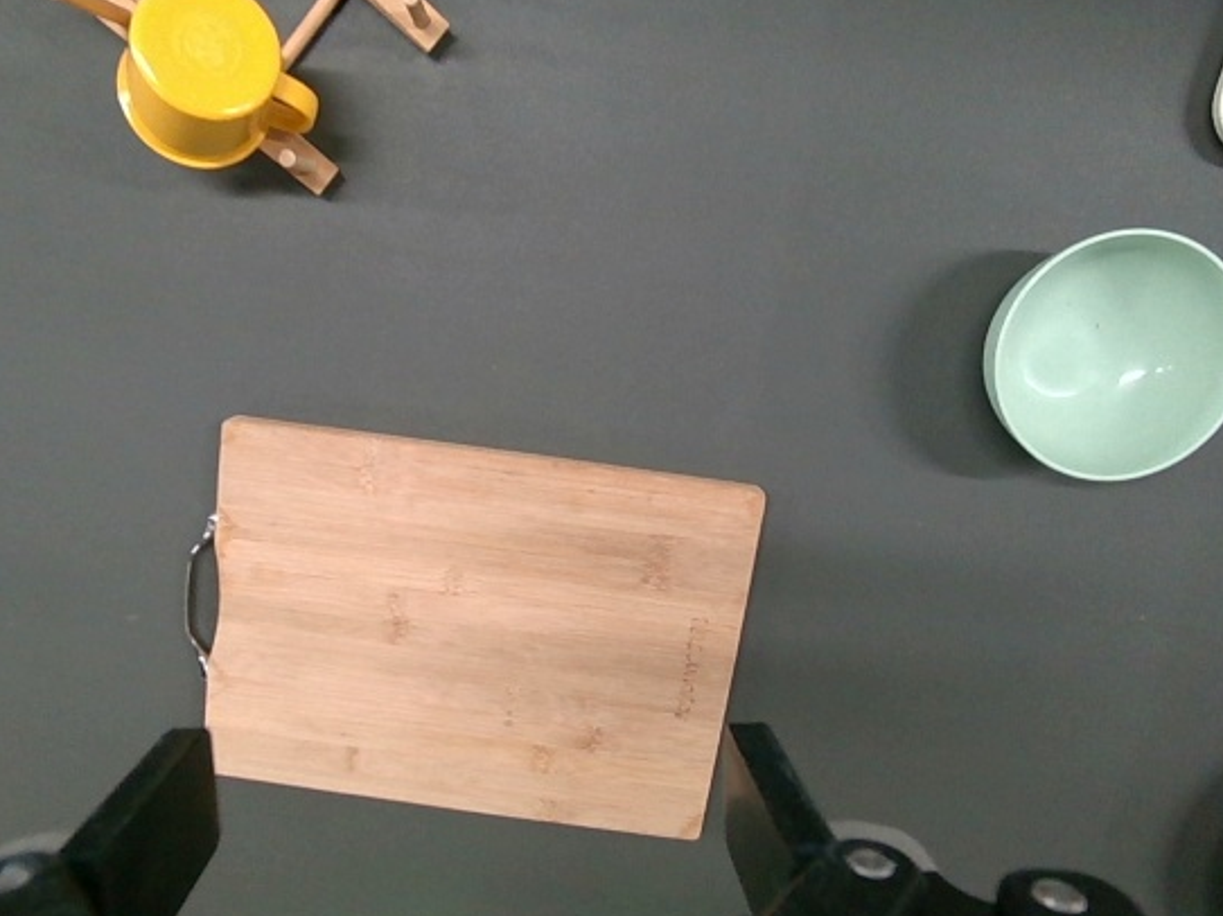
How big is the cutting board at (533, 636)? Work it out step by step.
True span: about 32.6 cm
Endpoints: (219, 595), (733, 663)
Apparent span = sqrt((733 - 219)^2 + (663 - 595)^2) = 518 px
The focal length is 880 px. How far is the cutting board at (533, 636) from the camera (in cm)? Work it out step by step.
Distance from the camera = focal length * true span / apparent span = 880 * 32.6 / 518 = 55.4 cm
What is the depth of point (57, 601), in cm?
56.7
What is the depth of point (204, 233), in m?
0.520
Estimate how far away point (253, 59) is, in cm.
40.7
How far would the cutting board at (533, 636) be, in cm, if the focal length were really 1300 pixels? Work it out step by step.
Distance from the camera = focal length * true span / apparent span = 1300 * 32.6 / 518 = 81.8 cm
